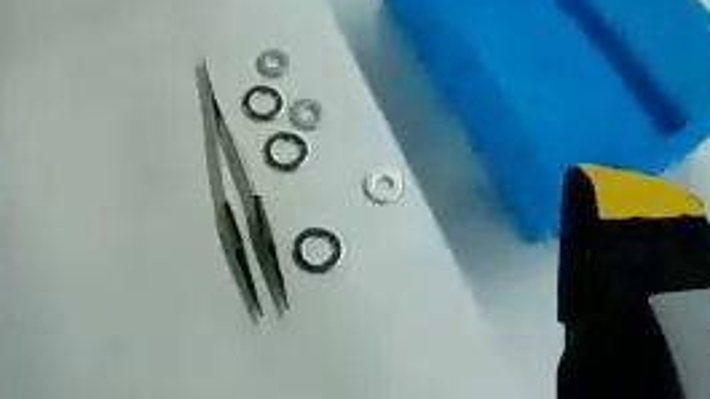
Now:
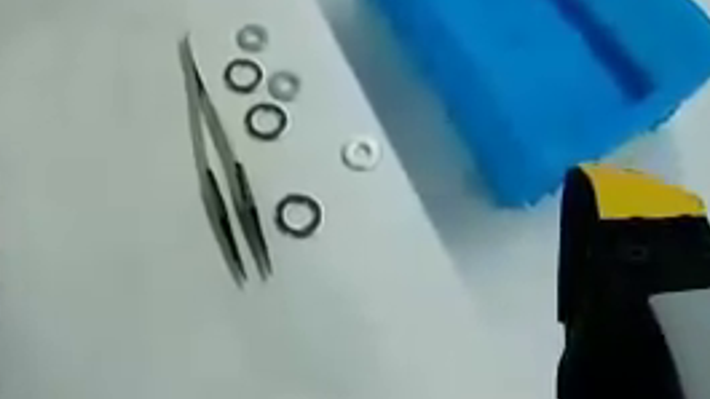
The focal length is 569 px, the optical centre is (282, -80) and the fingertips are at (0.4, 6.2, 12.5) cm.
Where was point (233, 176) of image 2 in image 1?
[250, 209]
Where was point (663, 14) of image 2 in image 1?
[693, 42]
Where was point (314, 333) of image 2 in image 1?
[329, 369]
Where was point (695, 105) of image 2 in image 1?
out of view
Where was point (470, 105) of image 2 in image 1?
[495, 135]
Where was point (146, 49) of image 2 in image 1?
[162, 75]
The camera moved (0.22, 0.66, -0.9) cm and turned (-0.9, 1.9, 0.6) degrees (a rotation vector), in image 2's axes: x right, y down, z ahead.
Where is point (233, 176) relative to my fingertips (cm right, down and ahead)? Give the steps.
Same point in image 1: (250, 209)
Lens distortion: too large to triangulate
Depth by eye ≈ 21.3 cm
Right of the camera ≈ -2.0 cm
Down from the camera ≈ 10.4 cm
Offset = (right, down, depth) - fingertips = (-2.0, 10.4, 21.3) - (0.4, 6.2, 12.5) = (-2.4, 4.2, 8.8) cm
Between the fingers? no
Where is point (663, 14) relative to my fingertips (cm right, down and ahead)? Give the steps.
Same point in image 1: (693, 42)
Lens distortion: too large to triangulate
Depth by eye ≈ 22.6 cm
Right of the camera ≈ 18.3 cm
Down from the camera ≈ 4.5 cm
Offset = (right, down, depth) - fingertips = (18.3, 4.5, 22.6) - (0.4, 6.2, 12.5) = (17.9, -1.7, 10.1) cm
Between the fingers? no
